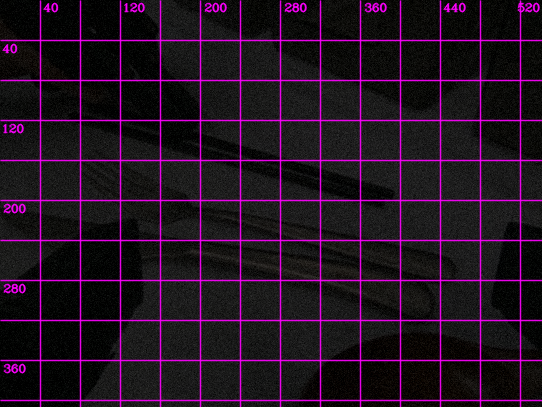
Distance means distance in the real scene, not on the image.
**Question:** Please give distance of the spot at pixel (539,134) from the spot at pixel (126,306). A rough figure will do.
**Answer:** 19 centimeters

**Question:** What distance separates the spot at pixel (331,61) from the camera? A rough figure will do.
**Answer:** 26 centimeters

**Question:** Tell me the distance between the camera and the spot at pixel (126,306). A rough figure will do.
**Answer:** 8 centimeters

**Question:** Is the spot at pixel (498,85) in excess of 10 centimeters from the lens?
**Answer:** yes

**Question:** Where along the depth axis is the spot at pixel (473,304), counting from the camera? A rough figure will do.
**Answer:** 14 centimeters

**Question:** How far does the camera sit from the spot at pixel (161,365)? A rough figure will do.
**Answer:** 14 centimeters

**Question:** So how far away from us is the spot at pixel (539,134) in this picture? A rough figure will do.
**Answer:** 17 centimeters

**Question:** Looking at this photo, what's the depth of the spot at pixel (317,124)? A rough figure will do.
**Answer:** 23 centimeters

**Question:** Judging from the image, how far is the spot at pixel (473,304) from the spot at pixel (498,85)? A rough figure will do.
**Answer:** 11 centimeters

